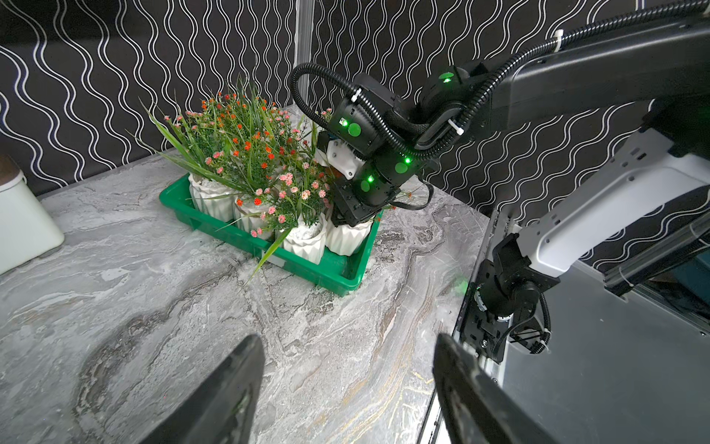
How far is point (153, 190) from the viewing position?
50.6 centimetres

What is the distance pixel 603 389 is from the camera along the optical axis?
0.418 meters

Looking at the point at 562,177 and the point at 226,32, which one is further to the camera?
the point at 226,32

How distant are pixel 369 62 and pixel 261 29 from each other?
31.4 cm

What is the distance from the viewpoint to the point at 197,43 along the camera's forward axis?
0.578 meters

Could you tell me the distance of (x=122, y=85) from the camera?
0.502 metres

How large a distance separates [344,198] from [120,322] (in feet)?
1.148

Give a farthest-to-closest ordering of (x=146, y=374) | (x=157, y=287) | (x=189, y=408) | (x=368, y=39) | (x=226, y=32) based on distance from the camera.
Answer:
(x=368, y=39) > (x=226, y=32) > (x=157, y=287) > (x=146, y=374) > (x=189, y=408)

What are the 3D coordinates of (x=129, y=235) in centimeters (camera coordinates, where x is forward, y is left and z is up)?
(43.2, 38.4, -4.1)

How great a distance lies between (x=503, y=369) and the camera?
0.406m

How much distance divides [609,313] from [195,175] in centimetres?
87.3

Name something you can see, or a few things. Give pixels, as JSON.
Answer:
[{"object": "green box", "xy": [338, 271]}]

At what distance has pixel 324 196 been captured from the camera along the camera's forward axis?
1.307 feet

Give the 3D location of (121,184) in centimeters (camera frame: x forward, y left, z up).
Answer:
(50.0, 46.1, 4.8)

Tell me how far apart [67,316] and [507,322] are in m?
0.683

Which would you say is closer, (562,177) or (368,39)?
(562,177)

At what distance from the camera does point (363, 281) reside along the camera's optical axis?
464 millimetres

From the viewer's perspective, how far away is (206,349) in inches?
13.55
